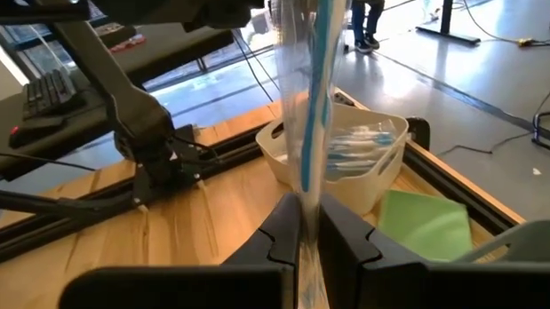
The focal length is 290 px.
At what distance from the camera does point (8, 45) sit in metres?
2.71

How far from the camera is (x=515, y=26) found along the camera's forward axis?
2498 millimetres

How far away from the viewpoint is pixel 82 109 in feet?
2.50

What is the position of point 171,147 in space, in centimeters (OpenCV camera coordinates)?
(-18.4, -1.2, 51.2)

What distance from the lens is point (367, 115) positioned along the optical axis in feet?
1.40

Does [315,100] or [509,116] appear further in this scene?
[509,116]

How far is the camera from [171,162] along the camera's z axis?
50.5 centimetres

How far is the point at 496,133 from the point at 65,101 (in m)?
1.99

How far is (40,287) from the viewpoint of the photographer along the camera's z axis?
420 millimetres

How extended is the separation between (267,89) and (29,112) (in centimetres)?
212.7

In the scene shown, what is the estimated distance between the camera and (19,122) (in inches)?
29.43

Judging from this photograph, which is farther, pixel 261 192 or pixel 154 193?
pixel 154 193

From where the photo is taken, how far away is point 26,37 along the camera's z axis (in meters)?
2.77

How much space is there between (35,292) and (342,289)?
0.53m

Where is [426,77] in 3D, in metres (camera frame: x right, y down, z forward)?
(1.203, -0.612, 2.238)

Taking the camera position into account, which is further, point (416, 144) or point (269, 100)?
point (269, 100)

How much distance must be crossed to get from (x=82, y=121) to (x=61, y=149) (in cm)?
8.1

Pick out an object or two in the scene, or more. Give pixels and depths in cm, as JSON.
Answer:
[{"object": "blue-striped wrapped toothbrush", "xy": [310, 109], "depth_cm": 8.4}]
